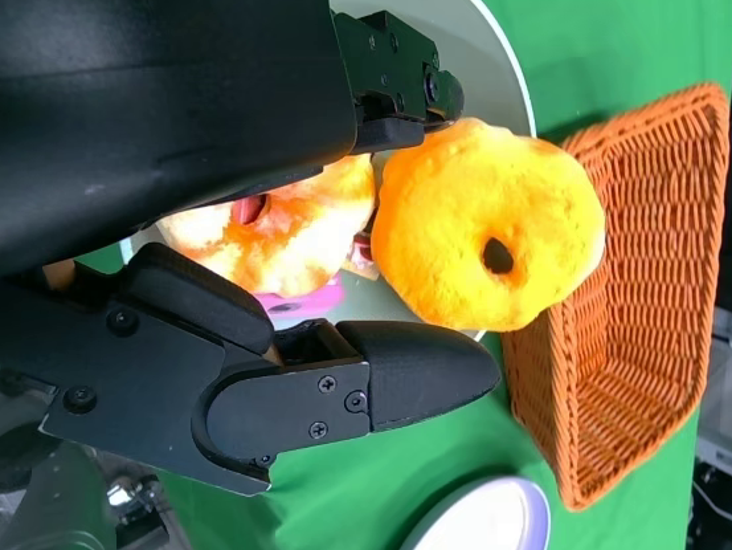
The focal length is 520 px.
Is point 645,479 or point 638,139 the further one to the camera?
point 645,479

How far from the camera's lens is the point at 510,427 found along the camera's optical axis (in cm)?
46.5

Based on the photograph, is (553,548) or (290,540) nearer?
(290,540)

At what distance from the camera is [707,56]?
0.467 metres

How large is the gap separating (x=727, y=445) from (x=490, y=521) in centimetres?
95.3

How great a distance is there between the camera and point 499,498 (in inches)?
18.73

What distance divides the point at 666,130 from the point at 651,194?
5.5 cm

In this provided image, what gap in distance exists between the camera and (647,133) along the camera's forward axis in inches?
15.15

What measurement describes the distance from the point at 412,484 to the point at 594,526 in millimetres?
321

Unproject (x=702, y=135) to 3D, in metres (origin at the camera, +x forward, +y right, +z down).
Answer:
(0.372, 0.243, -0.100)

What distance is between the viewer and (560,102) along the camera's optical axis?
0.392m

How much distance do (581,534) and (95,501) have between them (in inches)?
21.21

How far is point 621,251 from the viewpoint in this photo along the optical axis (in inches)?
17.62

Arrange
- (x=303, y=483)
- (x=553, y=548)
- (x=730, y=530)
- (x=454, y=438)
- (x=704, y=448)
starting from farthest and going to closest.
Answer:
(x=730, y=530) → (x=704, y=448) → (x=553, y=548) → (x=454, y=438) → (x=303, y=483)

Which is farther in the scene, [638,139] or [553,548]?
[553,548]

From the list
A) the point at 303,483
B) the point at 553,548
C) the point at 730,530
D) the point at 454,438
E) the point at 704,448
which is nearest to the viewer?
the point at 303,483

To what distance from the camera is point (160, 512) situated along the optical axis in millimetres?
1038

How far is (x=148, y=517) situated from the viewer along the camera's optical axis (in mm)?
1008

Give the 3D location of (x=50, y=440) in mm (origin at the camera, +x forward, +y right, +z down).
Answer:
(575, -355, 187)

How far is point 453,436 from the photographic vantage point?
430mm

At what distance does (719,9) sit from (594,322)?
0.971 ft

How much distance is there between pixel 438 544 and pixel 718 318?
766mm

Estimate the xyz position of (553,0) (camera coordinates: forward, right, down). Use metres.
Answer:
(0.363, 0.131, -0.191)
